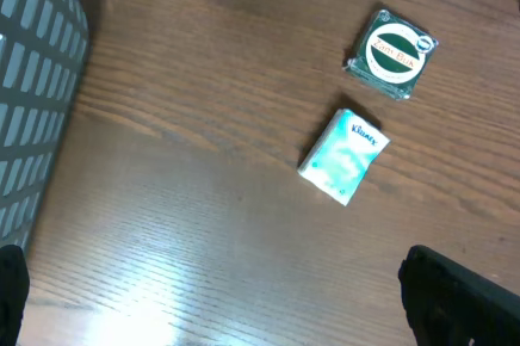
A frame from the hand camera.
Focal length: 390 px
How long do you think the mint wipes pack is? Measure in cm. Answer in a sentence. -> The physical length of the mint wipes pack comes to roughly 7.3 cm.
Set the gripper width for the dark green round-labelled Zam-Buk tin: how wide is it? Measure in cm. Answer in a sentence. -> For the dark green round-labelled Zam-Buk tin, the width is 6.4 cm.
Find the true width of the mint wipes pack. Measure in cm. Answer in a sentence. -> A gripper closing on the mint wipes pack needs an opening of about 5.0 cm.
depth from camera for the dark green round-labelled Zam-Buk tin
Measure in cm. Answer in a sentence. -> The distance between the lens and the dark green round-labelled Zam-Buk tin is 35.8 cm.
How far does the mint wipes pack lie from the point of view of this shot? Measure in cm. Answer in a sentence. -> The distance from the camera to the mint wipes pack comes out to 34.8 cm.
